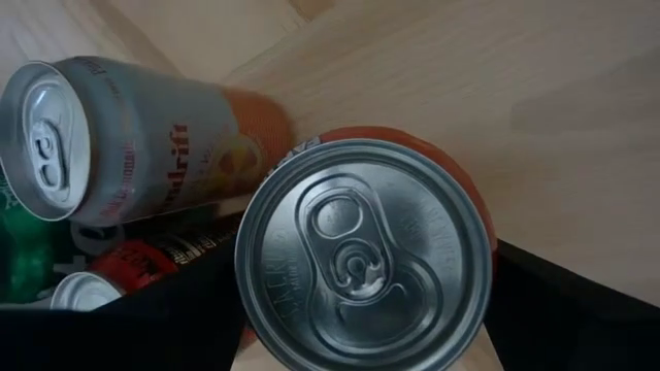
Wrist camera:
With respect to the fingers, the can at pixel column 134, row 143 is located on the left.
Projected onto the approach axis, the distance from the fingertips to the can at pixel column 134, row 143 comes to 2 centimetres.
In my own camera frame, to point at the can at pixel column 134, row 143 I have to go up.
